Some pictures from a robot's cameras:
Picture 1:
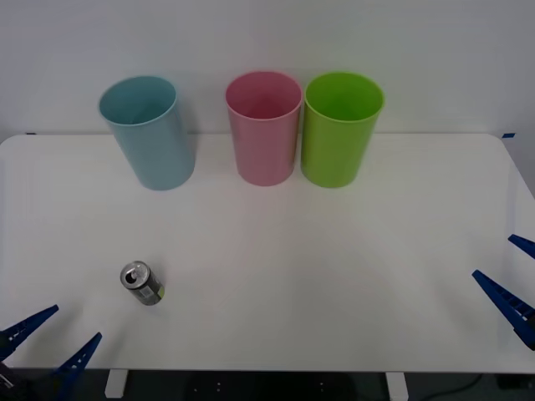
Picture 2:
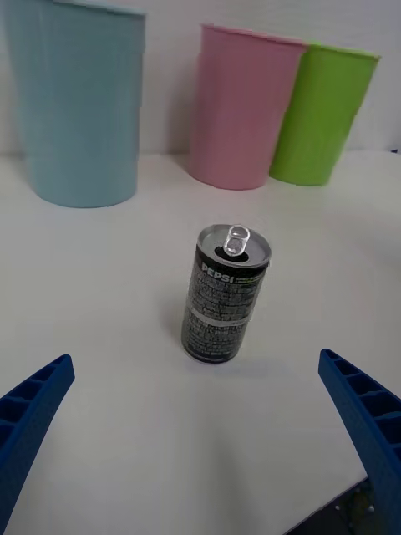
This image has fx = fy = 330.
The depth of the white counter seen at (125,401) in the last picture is 230 mm.
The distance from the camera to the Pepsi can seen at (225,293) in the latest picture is 224 mm.
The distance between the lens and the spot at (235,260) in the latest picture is 222 mm.
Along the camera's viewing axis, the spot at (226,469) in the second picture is 204 mm out.
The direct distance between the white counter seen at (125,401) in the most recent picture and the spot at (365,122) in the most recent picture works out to 920 mm.
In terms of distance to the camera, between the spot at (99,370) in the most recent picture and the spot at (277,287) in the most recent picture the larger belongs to the spot at (277,287) in the most recent picture.
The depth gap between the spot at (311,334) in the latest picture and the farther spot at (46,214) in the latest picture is 114 mm.
